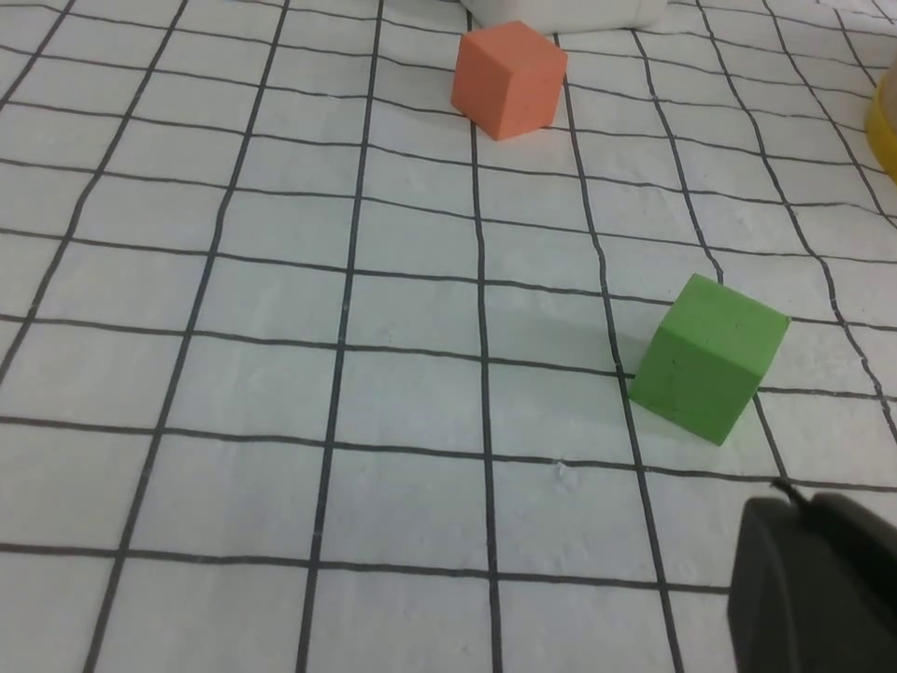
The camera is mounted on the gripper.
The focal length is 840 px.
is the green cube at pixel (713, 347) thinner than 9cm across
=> Yep.
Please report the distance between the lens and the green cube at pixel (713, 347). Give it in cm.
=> 26.3cm.
